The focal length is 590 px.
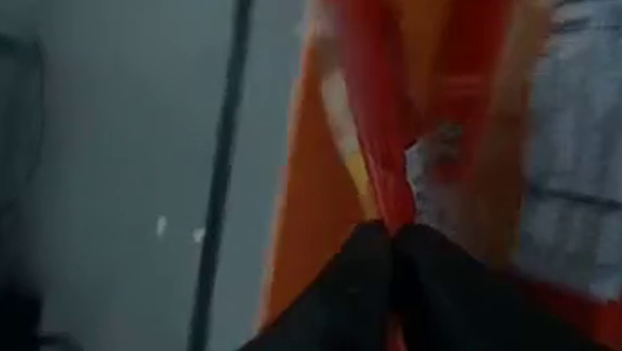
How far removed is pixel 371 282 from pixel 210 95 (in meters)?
1.468

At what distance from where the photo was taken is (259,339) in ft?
0.216

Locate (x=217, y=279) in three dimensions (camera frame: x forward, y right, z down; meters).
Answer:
(1.438, -0.221, 0.246)

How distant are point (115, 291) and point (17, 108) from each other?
87.6 centimetres

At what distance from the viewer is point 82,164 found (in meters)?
1.849

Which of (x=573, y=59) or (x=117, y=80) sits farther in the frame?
(x=117, y=80)

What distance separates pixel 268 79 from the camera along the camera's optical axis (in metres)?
1.379

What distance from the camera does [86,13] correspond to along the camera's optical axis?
6.349 feet

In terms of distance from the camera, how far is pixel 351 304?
7.3 centimetres

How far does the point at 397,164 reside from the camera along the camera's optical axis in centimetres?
11.1

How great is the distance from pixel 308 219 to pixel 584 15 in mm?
118

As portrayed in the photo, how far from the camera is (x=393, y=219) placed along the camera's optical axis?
0.105m

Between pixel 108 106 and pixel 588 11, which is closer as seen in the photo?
pixel 588 11

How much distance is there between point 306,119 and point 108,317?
5.371 ft

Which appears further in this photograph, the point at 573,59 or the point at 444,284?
the point at 573,59

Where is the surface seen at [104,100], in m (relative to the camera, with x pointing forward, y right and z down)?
(1.815, -0.622, -0.228)

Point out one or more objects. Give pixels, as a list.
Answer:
- held bag [364,110]

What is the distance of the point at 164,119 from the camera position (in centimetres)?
161.9
